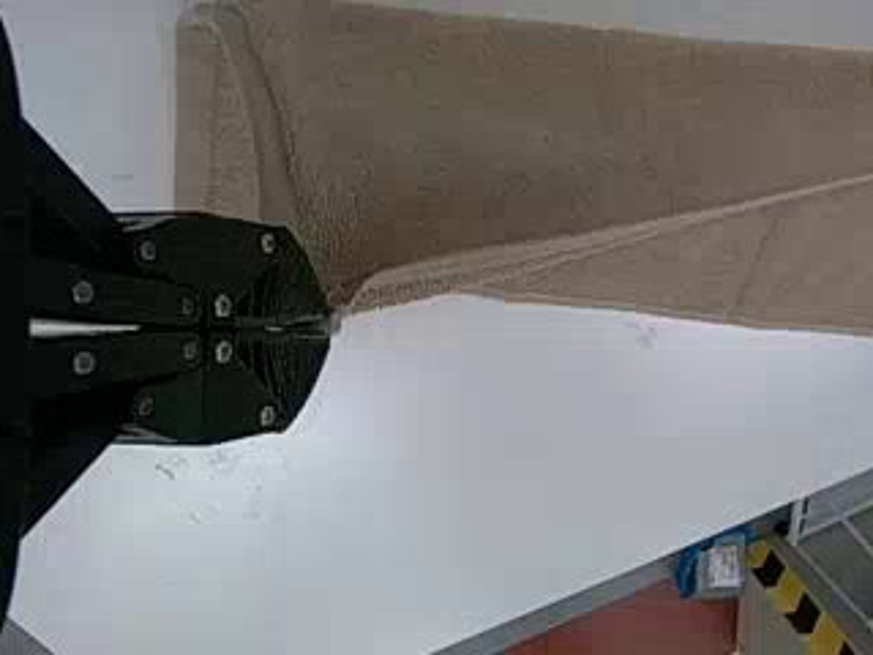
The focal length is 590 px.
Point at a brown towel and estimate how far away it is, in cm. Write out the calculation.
Location: (735, 184)
Edges: (621, 305), (644, 36)
Size in pixels = √((644 - 621)² + (305 - 36)²) = 270 px
Physical size ≈ 17.6 cm
Distance = focal length · physical size / size in pixels = 590 · 17.6 / 270 = 38.5 cm
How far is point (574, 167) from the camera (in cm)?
35.4
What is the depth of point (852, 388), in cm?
58.4
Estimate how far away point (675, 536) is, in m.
0.610
